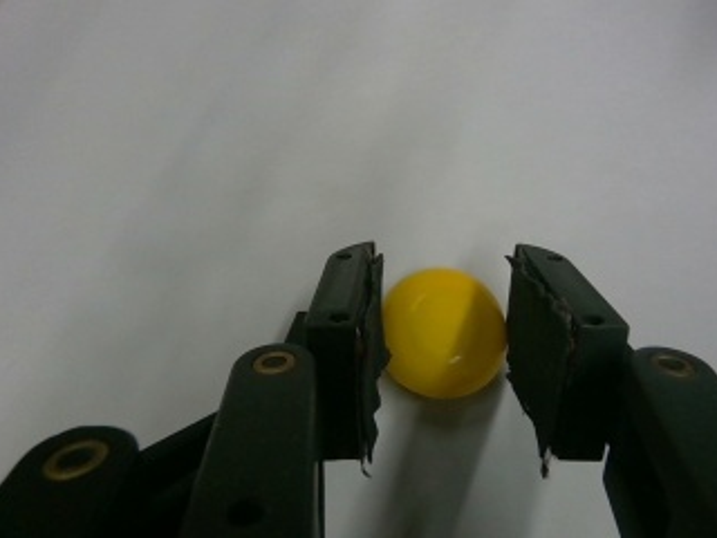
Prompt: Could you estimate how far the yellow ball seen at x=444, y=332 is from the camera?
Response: 3.5 inches

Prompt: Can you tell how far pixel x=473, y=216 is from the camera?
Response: 5.0 inches

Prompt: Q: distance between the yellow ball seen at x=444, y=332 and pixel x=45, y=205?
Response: 4.4 inches

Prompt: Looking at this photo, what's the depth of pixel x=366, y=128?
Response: 5.4 inches

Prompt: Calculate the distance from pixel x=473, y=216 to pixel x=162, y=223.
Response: 3.2 inches

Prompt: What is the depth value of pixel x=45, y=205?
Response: 5.3 inches

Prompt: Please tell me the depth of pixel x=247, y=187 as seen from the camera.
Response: 5.2 inches

